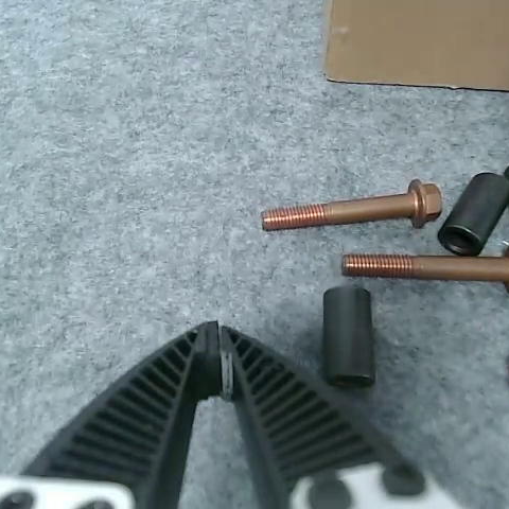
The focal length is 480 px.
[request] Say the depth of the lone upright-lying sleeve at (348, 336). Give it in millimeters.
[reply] 141
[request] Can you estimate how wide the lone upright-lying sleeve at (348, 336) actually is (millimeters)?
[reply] 15
